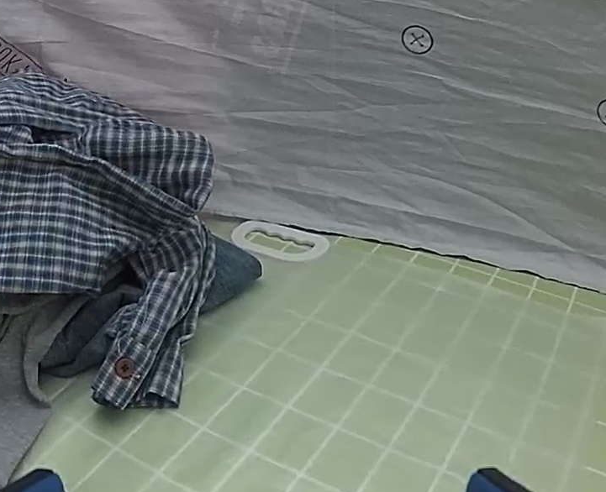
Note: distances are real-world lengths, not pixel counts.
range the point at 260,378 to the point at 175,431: 7.8 centimetres
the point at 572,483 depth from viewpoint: 36.3 centimetres
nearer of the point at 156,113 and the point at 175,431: The point at 175,431
